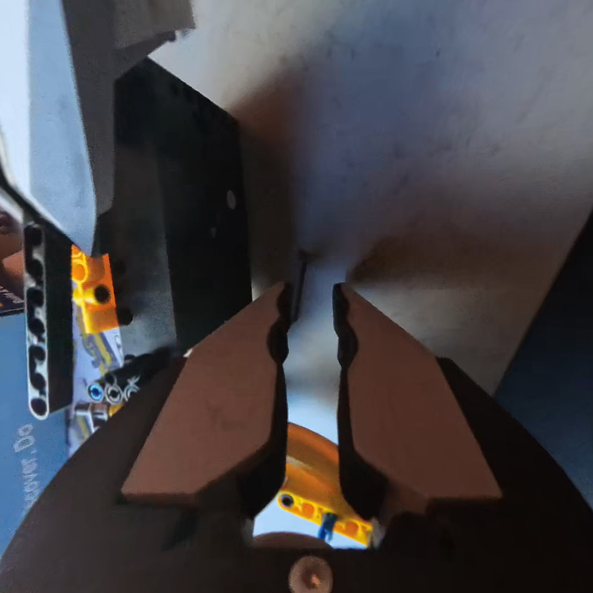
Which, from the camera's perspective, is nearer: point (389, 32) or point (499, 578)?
point (499, 578)

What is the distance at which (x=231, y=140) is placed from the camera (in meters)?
0.162

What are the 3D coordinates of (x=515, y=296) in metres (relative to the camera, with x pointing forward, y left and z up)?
(0.125, -0.076, -0.001)

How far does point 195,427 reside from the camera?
0.248 feet

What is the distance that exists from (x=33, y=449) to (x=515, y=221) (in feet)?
1.073

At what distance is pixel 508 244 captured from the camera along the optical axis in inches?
4.87

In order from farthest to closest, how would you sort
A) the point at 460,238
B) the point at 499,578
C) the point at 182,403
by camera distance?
the point at 460,238 → the point at 182,403 → the point at 499,578

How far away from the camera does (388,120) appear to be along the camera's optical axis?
0.136 metres

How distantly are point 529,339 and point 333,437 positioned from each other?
0.101 metres

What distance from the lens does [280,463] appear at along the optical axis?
76 millimetres

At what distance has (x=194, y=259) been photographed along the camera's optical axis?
137mm

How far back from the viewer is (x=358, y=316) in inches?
4.32

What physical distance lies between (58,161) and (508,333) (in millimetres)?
141

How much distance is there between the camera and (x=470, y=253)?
13.0 centimetres

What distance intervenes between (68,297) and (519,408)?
200 mm

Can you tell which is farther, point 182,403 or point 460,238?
point 460,238

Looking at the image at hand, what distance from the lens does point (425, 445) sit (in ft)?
0.228

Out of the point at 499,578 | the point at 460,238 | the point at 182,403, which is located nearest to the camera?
the point at 499,578

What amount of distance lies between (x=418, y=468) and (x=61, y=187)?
0.099 meters

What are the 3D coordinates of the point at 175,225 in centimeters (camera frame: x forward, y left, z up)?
(12.7, 3.9, 2.3)

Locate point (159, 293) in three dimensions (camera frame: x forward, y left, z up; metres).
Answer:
(0.126, 0.045, 0.000)

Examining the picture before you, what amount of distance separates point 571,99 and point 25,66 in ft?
0.443
